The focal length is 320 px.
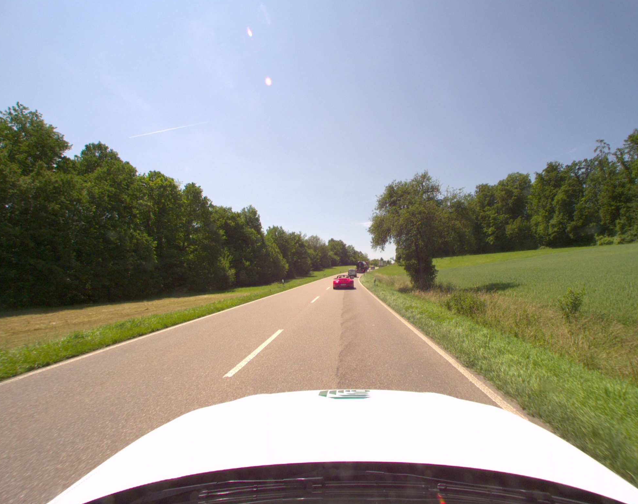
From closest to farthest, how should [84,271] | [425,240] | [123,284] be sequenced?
[425,240]
[84,271]
[123,284]

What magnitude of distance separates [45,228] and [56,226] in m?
0.87

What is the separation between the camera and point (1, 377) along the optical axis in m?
5.29

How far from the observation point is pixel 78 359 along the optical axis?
21.0 feet

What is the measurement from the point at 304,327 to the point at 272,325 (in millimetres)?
1124

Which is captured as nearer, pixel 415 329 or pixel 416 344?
pixel 416 344

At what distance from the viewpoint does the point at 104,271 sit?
122ft

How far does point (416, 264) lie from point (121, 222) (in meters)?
37.1

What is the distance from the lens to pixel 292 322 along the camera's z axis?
989 centimetres

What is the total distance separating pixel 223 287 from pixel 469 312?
5296cm

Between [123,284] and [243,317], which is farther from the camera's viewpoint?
[123,284]

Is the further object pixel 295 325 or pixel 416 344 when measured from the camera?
pixel 295 325

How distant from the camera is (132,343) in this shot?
756cm

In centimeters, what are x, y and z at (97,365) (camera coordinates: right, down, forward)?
(-388, 199, 574)

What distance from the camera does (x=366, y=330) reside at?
7.93 m

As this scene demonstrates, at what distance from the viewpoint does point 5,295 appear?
31096 mm

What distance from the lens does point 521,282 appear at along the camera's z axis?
82.7 feet

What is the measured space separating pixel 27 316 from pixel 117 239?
15.7 meters

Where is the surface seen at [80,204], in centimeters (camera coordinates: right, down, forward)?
(-2742, -535, 3885)

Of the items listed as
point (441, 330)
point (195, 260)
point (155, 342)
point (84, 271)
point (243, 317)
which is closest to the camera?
point (441, 330)

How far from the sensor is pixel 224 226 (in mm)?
71620

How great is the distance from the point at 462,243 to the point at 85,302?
4148 centimetres

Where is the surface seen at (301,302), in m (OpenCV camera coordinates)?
(-0.85, 2.64, 16.68)
